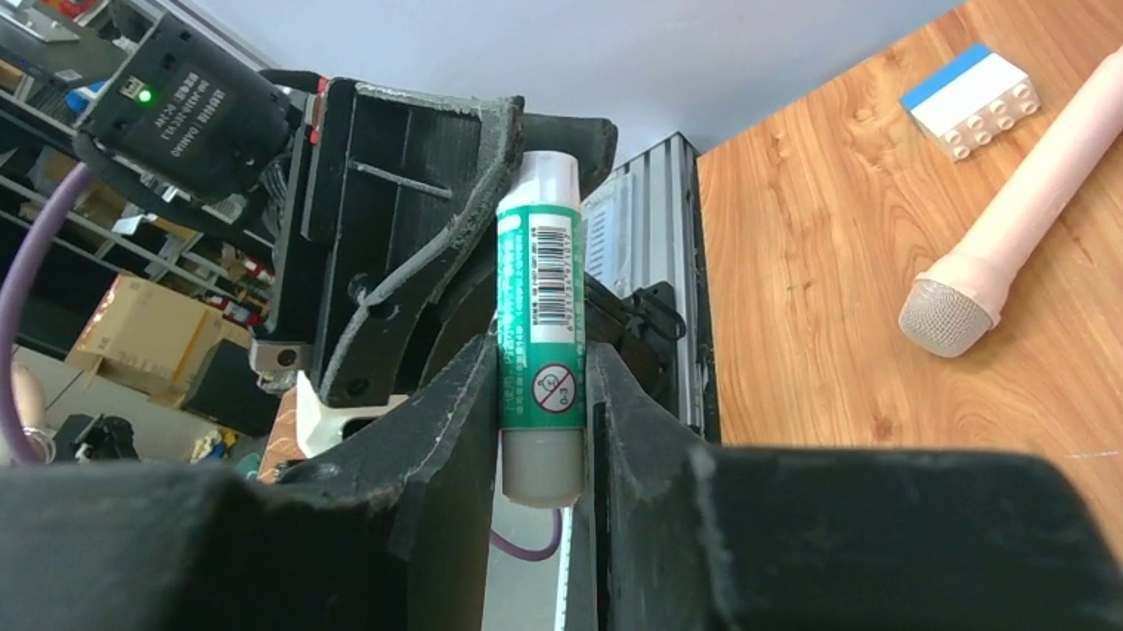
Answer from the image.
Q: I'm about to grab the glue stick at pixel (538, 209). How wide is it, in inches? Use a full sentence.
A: A gripper closing on the glue stick at pixel (538, 209) needs an opening of about 0.7 in.
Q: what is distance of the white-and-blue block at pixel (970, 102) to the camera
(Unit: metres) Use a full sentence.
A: The camera sees the white-and-blue block at pixel (970, 102) at a depth of 0.437 m.
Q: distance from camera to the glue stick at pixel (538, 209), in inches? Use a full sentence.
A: The estimated depth of the glue stick at pixel (538, 209) from the camera is 5.4 in.
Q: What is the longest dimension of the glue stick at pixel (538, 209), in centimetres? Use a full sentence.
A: The maximum extent of the glue stick at pixel (538, 209) is roughly 7.5 cm.
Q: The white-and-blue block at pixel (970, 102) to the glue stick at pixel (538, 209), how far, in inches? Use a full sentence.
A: The 3D distance between the white-and-blue block at pixel (970, 102) and the glue stick at pixel (538, 209) comes to 16.8 in.
